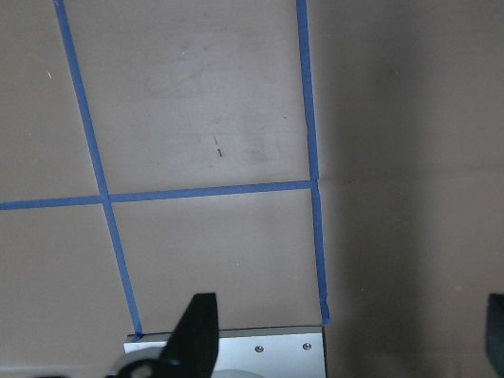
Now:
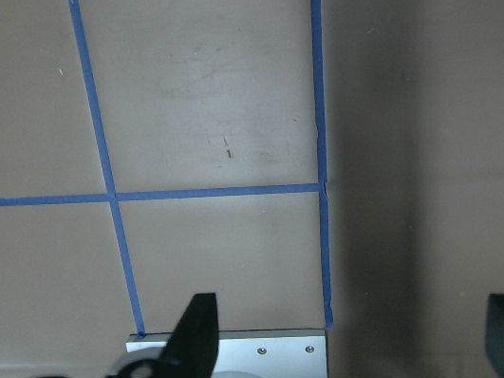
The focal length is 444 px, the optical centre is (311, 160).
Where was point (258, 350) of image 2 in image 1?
[256, 349]
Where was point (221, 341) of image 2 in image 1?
[221, 340]
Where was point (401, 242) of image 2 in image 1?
[396, 237]
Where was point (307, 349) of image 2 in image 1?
[304, 346]
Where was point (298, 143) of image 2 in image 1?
[288, 140]
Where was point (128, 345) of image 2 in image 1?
[126, 345]
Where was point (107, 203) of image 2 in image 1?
[100, 205]
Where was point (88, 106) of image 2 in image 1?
[78, 109]
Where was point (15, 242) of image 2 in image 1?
[11, 246]
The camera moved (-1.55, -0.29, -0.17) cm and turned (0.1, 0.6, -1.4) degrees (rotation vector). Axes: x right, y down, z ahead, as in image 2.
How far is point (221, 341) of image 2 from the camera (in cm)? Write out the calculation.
Same point in image 1: (221, 340)
Lens distortion: small
Without the rotation = (221, 340) rotated by (-0.1, -0.6, 1.4) degrees = (212, 339)
Shift in x = 212 - 221 = -9 px, too small to triangulate
Estimated depth ≈ 55.7 cm
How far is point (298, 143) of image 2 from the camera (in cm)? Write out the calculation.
Same point in image 1: (288, 140)
Lens distortion: small
Without the rotation = (288, 140) rotated by (-0.1, -0.6, 1.4) degrees = (284, 140)
Shift in x = 284 - 298 = -14 px
Pixels from centre = 284 - 311 = -27 px
Depth = (focal length × move right - pixels from centre × move ahead) / shift = (444 × (-1.55) - (-27) × (-0.17)) / (-14) = (-688.2 - 4.59) / (-14) = -692.79 / (-14) = 49.5 cm
